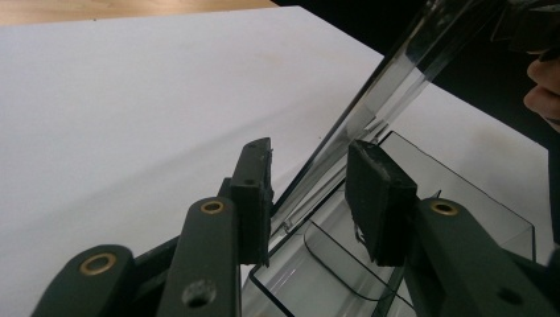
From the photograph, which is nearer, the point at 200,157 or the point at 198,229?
the point at 198,229

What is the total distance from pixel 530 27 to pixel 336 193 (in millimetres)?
161

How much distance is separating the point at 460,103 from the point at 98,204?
0.523 m

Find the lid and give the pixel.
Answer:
[369, 112]

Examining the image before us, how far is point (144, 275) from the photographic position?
0.064m

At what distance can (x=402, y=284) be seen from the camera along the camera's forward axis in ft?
0.623

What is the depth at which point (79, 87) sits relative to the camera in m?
0.235

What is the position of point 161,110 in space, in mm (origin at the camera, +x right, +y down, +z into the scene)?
(-101, -42, 245)

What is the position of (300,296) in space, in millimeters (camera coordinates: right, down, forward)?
(12, 80, 165)

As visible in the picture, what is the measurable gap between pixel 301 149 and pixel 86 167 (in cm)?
16.5

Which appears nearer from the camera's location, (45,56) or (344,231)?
(344,231)

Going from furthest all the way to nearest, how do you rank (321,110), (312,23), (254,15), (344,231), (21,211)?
1. (312,23)
2. (254,15)
3. (321,110)
4. (344,231)
5. (21,211)

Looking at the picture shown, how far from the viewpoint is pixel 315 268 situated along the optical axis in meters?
0.181

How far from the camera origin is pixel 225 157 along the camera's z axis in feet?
0.745

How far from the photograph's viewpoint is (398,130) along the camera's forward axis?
1.130ft

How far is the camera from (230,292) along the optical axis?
49 millimetres

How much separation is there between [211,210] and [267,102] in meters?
0.241

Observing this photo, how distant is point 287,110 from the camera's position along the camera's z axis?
0.996ft
